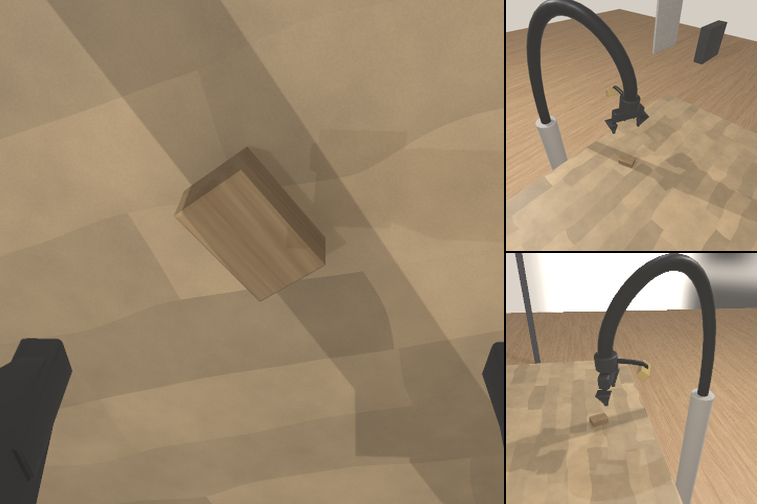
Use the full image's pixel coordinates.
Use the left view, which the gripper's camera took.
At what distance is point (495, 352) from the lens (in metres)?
0.116

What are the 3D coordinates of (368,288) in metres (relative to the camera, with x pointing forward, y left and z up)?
(0.270, -0.055, -0.017)

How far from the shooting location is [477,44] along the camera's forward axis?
7.91 inches

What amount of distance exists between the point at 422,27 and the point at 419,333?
147 millimetres

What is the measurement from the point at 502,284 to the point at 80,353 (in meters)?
0.219

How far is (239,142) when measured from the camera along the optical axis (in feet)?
0.768

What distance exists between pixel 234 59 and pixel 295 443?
0.229 metres

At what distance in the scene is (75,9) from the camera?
0.692 feet

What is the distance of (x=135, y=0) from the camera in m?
0.206

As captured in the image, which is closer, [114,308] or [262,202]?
[262,202]

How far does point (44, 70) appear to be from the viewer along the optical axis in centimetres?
22.6

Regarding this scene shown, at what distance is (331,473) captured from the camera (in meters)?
0.359

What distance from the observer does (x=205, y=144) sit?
0.236 metres

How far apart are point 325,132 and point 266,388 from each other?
0.154 metres

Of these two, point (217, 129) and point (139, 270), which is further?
point (139, 270)

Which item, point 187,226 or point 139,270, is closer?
point 187,226

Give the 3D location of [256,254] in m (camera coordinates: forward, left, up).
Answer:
(0.238, -0.002, -0.001)

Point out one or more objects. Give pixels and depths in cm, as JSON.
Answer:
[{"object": "block", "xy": [252, 226], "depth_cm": 23.0}]
